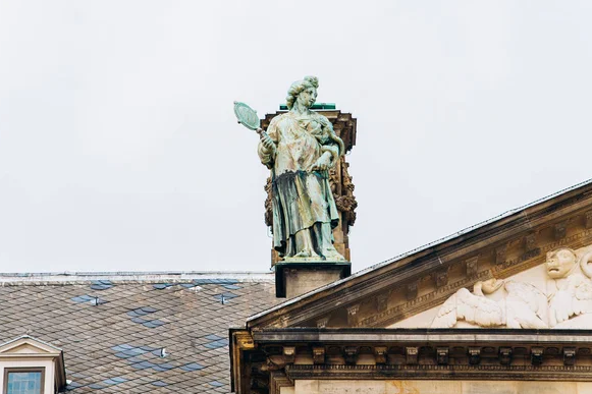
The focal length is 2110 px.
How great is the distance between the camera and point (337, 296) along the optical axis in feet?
112

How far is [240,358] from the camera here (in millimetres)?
34659

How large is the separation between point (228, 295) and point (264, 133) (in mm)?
8633

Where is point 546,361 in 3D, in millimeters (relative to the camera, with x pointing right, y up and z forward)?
(4027, -2652, 33903)

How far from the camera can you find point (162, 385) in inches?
1565

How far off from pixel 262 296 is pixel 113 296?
3148 millimetres

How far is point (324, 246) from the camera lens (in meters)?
36.4

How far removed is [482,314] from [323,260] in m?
3.31

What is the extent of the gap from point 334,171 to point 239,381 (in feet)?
23.7

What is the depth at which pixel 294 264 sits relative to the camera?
36.3 meters

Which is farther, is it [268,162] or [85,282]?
[85,282]

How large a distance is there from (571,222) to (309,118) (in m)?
5.26

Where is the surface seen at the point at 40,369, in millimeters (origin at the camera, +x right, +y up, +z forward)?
(-4613, -3106, 38070)

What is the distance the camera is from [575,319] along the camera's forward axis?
1351 inches

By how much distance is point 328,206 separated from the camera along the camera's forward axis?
36.6m

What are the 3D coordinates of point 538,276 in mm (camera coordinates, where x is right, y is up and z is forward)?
(4011, -1315, 34902)

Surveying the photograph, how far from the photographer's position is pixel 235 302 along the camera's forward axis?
44347 millimetres

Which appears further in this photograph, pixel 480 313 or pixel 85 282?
pixel 85 282

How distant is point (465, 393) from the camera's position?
33.8m

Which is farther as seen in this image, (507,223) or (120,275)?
(120,275)

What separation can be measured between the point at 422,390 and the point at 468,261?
234cm
